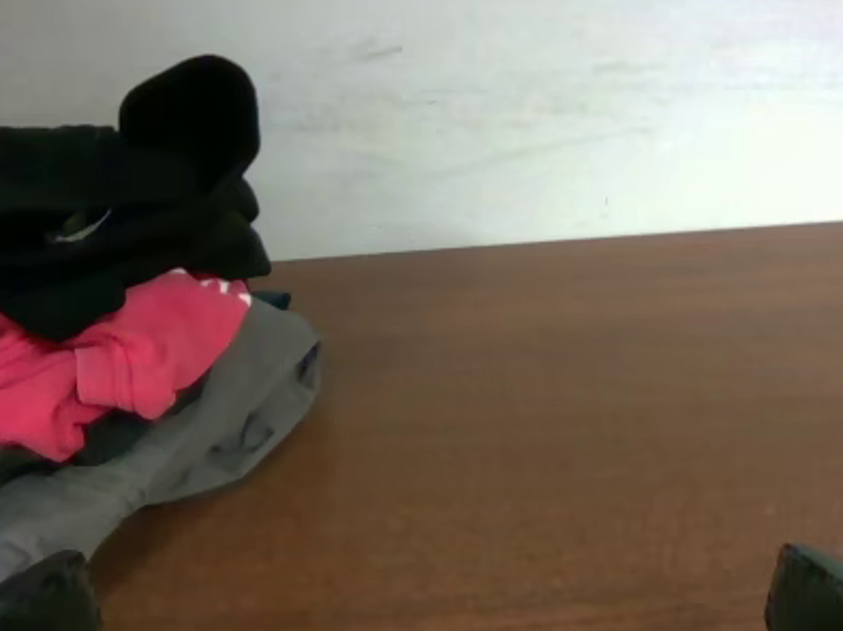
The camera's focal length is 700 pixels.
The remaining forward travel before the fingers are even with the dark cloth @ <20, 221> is 226 millimeters.
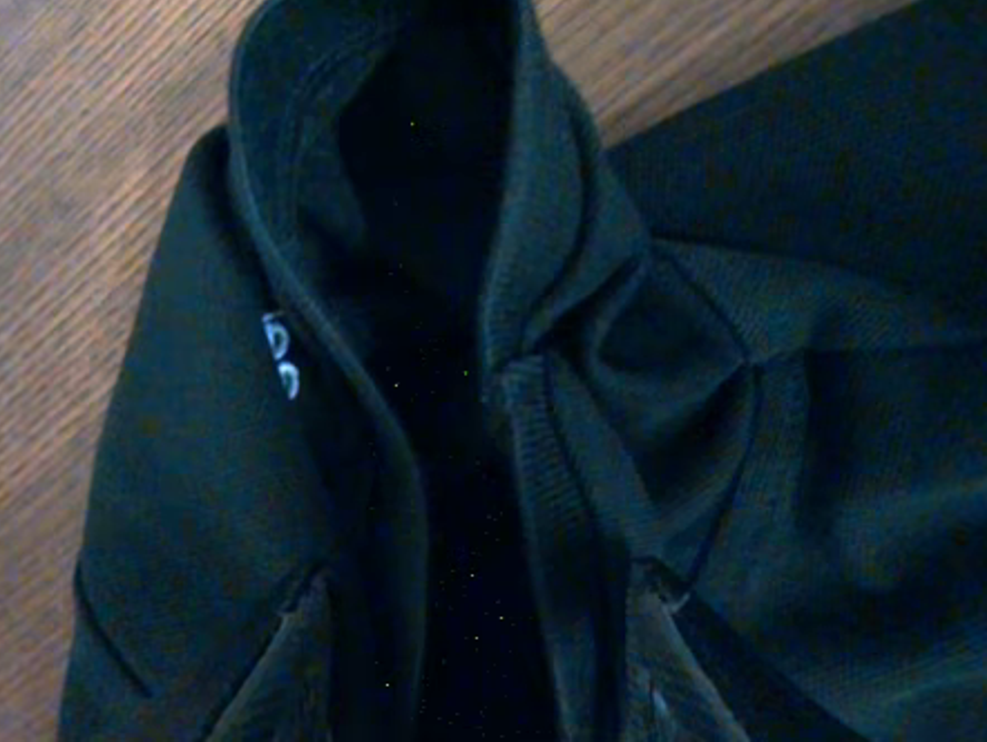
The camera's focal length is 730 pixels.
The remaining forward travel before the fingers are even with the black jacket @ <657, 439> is 23 millimeters.
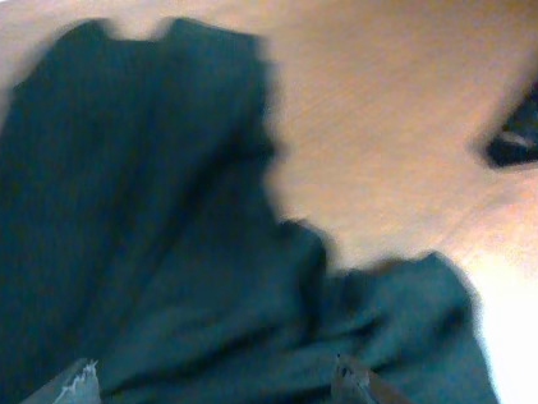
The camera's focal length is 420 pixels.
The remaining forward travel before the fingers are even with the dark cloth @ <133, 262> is 157 millimeters.
